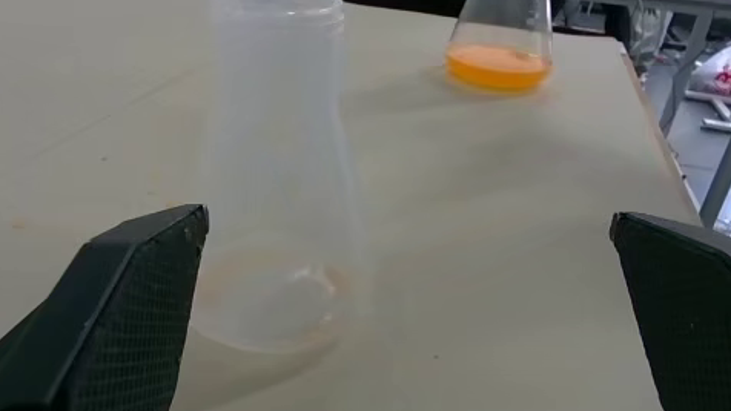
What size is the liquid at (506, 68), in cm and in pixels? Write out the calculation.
Actual size: about 9.0 cm
Opposite edges: (446, 61), (549, 74)
Size in pixels = sqrt((549 - 446)^2 + (74 - 61)^2) = 104 px
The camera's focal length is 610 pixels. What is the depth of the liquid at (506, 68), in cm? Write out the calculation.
Depth = focal length * actual size / size in pixels = 610 * 9.0 / 104 = 52.8 cm
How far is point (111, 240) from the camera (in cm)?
7.7
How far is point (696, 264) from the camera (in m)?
0.077
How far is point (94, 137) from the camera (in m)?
0.390
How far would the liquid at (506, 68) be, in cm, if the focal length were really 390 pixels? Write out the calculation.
Depth = focal length * actual size / size in pixels = 390 * 9.0 / 104 = 33.8 cm
